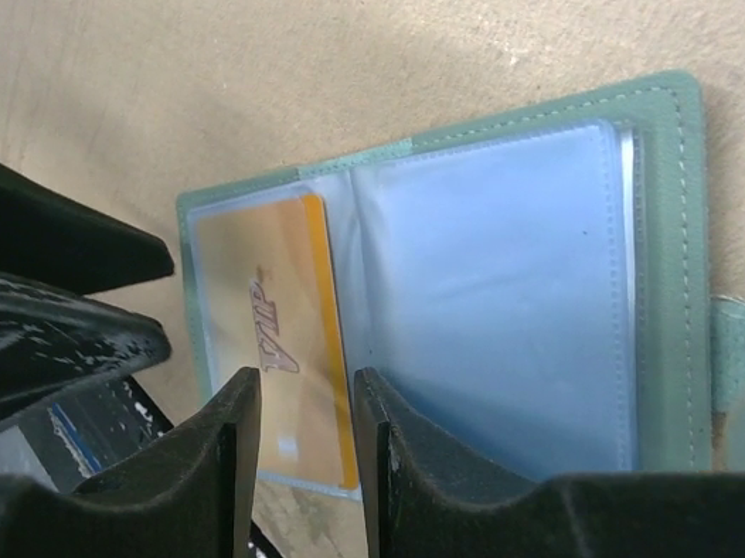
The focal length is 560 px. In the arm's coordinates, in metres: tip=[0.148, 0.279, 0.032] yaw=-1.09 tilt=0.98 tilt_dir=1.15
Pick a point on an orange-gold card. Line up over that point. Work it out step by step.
Orange-gold card: pixel (271, 319)
Spot straight below the gripper: (337, 368)
Gap right in the picture ≈ -0.024 m
Gap up in the picture ≈ 0.012 m
Picture right, in the arm's axes = (cos(yaw), sin(yaw)) = (cos(-1.09), sin(-1.09)) = (0.462, -0.887)
Picture up, in the arm's axes = (-sin(yaw), cos(yaw)) = (0.887, 0.462)
Move = gap right × picture right + gap up × picture up = -0.024 × (0.462, -0.887) + 0.012 × (0.887, 0.462) = (0.000, 0.027) m
Goal = tip + move = (0.148, 0.279) + (0.000, 0.027) = (0.148, 0.306) m
Length of the move = √(0.000² + 0.027²) = 0.027 m
Lined up already (within 0.02 m)? 0.027 ≥ 0.02, so no
